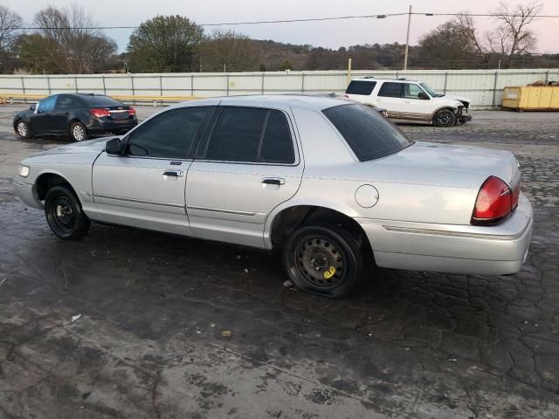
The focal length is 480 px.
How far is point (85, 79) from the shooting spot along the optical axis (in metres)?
37.0

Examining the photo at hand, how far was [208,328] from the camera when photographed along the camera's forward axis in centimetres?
355

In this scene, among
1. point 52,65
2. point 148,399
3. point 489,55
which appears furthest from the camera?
point 52,65

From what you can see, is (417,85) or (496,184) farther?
(417,85)

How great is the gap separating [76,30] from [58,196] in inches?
2620

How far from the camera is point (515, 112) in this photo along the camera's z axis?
2570cm

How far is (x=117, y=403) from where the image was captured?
273cm

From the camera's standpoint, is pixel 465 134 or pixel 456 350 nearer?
pixel 456 350

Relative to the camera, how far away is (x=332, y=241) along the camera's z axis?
12.6 ft

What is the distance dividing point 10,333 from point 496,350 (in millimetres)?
3445

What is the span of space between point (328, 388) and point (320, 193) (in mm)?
1482

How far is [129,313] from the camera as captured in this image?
3.77 metres

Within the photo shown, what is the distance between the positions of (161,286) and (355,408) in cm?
222

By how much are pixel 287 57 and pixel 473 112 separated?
111 ft

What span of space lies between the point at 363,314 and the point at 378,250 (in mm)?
521

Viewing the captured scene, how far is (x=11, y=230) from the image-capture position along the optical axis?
19.3 feet

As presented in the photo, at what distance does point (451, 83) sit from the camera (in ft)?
92.0

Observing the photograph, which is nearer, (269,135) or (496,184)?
(496,184)

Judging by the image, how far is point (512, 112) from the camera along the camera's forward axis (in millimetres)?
25766

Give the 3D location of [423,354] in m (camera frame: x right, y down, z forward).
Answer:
(0.95, 0.96, 3.17)

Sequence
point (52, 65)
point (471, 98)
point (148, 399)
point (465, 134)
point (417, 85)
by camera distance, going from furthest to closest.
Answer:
point (52, 65) → point (471, 98) → point (417, 85) → point (465, 134) → point (148, 399)

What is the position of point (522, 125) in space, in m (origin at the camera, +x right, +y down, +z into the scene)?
(9.45, -3.28, 18.62)

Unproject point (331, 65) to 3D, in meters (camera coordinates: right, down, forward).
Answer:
(5.09, -14.08, 46.97)
